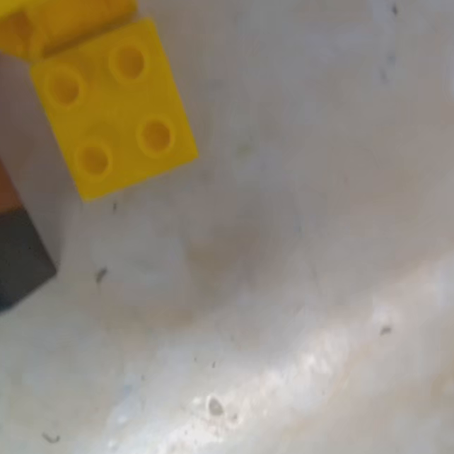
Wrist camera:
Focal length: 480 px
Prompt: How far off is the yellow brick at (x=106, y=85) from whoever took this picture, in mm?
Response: 108

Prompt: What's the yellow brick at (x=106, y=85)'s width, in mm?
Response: 30

